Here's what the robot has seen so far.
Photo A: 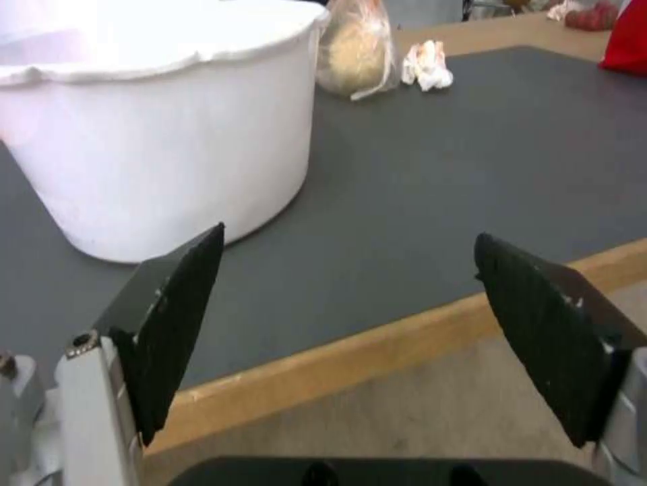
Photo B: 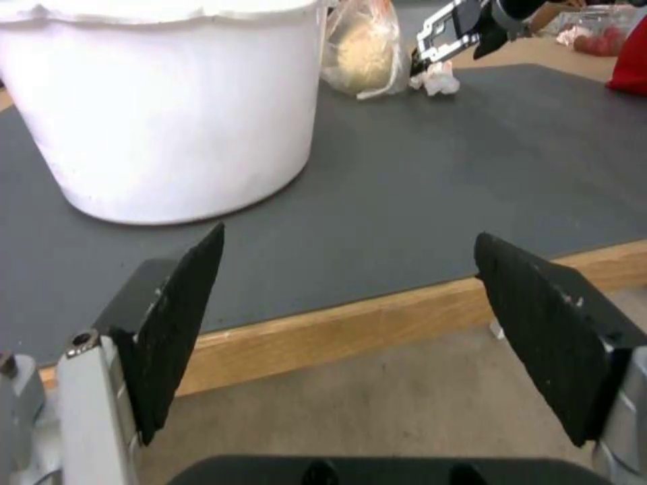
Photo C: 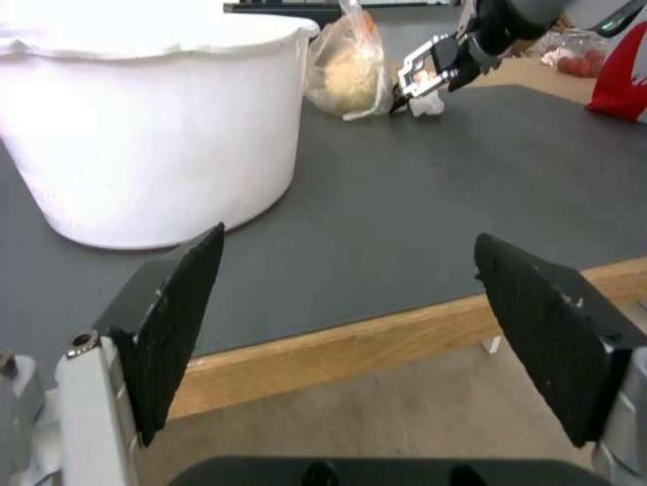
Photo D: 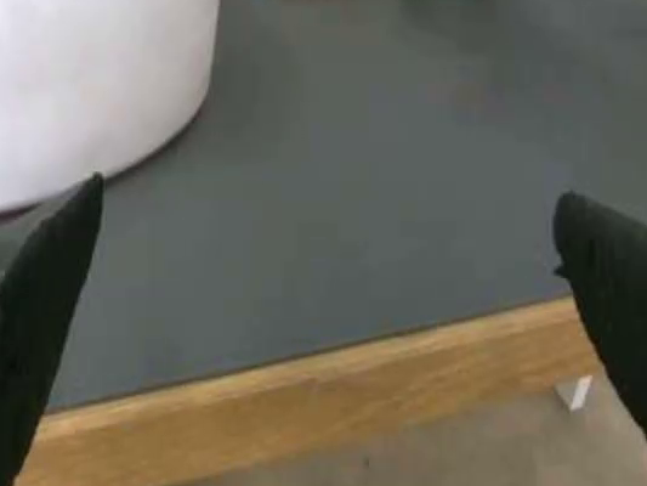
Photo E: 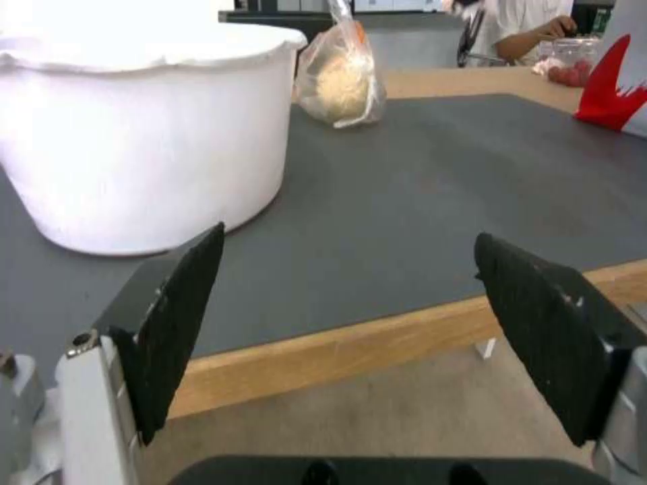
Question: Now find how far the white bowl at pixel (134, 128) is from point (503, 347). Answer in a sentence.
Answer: Measured point to point, point (503, 347) and the white bowl at pixel (134, 128) are 135.5cm apart.

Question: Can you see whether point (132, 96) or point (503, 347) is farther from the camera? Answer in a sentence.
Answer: Comparing point (132, 96) with point (503, 347), the object at greater depth is point (503, 347).

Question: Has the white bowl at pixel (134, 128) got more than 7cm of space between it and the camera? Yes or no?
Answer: yes

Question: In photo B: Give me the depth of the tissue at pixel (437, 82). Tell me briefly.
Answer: The depth at the tissue at pixel (437, 82) is 40.8cm.

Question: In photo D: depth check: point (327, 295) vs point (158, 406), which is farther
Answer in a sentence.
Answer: Out of point (327, 295) and point (158, 406), the one further from the camera is point (327, 295).

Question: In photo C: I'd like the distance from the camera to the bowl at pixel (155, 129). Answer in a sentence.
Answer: Relative to the camera, the bowl at pixel (155, 129) sits at a depth of 16.0cm.

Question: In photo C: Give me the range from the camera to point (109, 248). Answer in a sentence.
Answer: Seen from the camera, point (109, 248) lies at a depth of 19.6cm.

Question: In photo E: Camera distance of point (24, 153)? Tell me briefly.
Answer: The camera is separated from point (24, 153) by 17.1cm.

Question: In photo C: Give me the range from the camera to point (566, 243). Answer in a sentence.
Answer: Relative to the camera, point (566, 243) sits at a depth of 21.5cm.

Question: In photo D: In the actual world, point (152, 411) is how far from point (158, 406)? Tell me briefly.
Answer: The distance separating point (152, 411) and point (158, 406) is roughly 0.2cm.

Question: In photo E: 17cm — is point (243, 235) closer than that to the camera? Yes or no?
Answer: no

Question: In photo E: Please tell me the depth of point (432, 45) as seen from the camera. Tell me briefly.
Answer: Measured from the camera, point (432, 45) is 318.1cm away.

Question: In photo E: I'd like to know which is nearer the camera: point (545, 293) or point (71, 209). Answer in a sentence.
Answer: Between point (71, 209) and point (545, 293), the nearer to the camera turns out to be point (545, 293).

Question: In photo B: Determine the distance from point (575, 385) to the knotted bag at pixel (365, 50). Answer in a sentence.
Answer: Measured in 3D, the distance from point (575, 385) to the knotted bag at pixel (365, 50) is 35.2cm.

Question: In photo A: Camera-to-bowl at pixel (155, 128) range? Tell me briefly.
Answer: The bowl at pixel (155, 128) sits 14.9cm from the camera.

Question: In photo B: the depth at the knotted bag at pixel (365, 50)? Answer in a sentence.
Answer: Along the camera's viewing axis, the knotted bag at pixel (365, 50) is 37.5cm out.

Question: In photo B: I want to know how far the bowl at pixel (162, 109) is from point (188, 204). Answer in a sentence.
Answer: The direct distance between the bowl at pixel (162, 109) and point (188, 204) works out to 4.6cm.

